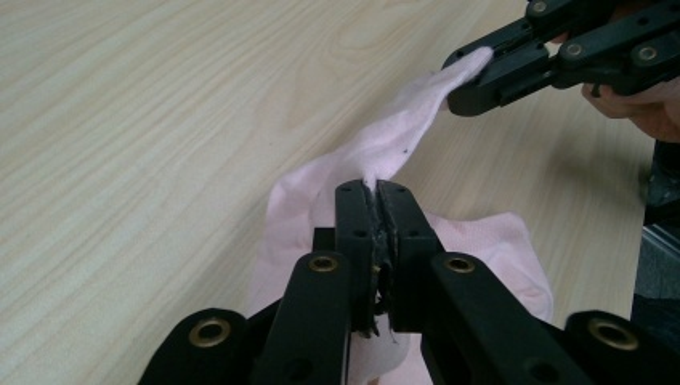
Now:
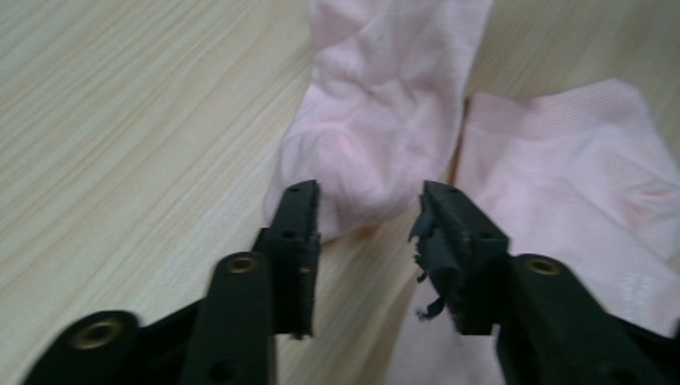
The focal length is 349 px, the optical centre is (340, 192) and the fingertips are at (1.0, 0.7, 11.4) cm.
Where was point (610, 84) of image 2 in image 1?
[507, 216]
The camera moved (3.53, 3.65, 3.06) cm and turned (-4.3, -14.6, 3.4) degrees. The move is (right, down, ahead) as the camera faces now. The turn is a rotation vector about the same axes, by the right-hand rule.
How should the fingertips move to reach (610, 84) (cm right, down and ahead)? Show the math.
Same point in image 1: (507, 216)
Lens distortion: small
With the camera's turn undone = (507, 216) rotated by (4.3, 14.6, -3.4) degrees = (635, 177)
Parallax in y = 177 − 84 = 93 px
Pixels from centre = 177 − 192 = -15 px
Depth = (focal length × move down − pixels from centre × move ahead) / parallax = (349 × 3.65 − (-15) × 3.06) / 93 = (1273.85 − (-45.9)) / 93 = 1319.75 / 93 = 14.2 cm
Right of the camera ≈ 11.1 cm
Down from the camera ≈ -4.5 cm
Offset = (right, down, depth) − fingertips = (11.1, -4.5, 14.2) − (1.0, 0.7, 11.4) = (10.1, -5.2, 2.8) cm
Between the fingers? no
